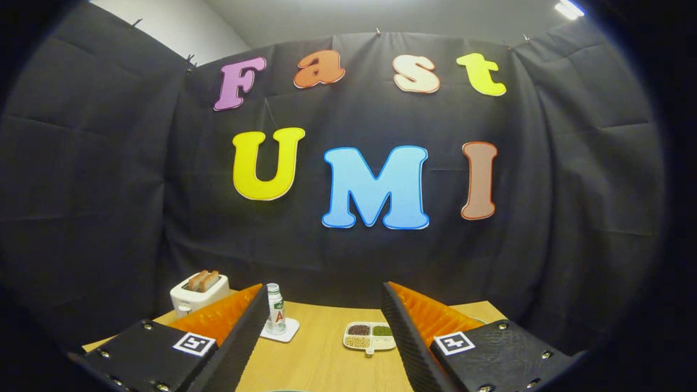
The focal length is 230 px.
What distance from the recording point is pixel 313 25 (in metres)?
1.209

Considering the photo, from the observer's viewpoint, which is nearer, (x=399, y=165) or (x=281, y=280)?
(x=399, y=165)

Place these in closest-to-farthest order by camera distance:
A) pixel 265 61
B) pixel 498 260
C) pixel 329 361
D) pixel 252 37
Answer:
1. pixel 329 361
2. pixel 498 260
3. pixel 265 61
4. pixel 252 37

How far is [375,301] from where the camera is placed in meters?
0.738

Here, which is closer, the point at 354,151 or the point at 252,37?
the point at 354,151

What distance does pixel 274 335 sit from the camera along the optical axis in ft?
1.707

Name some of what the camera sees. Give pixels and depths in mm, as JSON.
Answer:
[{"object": "table", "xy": [324, 364], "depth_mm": 417}]

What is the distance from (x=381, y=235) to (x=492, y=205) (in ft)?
1.303

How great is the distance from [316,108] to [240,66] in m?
0.478

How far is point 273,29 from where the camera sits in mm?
1241

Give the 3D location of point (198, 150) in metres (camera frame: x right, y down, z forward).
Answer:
(-0.633, -0.226, 0.823)

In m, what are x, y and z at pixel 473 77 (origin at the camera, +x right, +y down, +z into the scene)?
(0.468, -0.490, 0.650)

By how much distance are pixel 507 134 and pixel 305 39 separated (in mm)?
892

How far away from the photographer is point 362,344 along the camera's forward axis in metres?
0.507

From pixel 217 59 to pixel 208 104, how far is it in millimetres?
711

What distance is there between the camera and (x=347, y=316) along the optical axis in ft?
2.256

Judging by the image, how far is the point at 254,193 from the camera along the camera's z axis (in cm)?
78.5

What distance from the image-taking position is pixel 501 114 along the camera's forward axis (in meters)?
0.646
